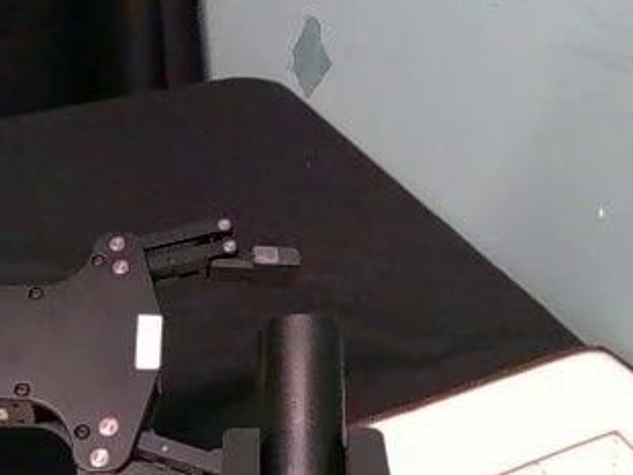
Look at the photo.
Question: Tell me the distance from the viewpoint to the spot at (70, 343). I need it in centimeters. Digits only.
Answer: 26.8

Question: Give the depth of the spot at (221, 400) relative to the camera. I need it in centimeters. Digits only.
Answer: 43.0

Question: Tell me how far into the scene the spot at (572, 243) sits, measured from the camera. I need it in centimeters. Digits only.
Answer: 47.5

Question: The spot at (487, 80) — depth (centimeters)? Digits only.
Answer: 50.6

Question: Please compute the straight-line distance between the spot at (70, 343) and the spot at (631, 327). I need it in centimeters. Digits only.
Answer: 31.4

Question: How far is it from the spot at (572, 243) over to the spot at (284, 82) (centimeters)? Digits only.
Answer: 36.0

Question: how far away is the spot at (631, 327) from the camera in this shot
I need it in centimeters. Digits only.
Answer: 45.1

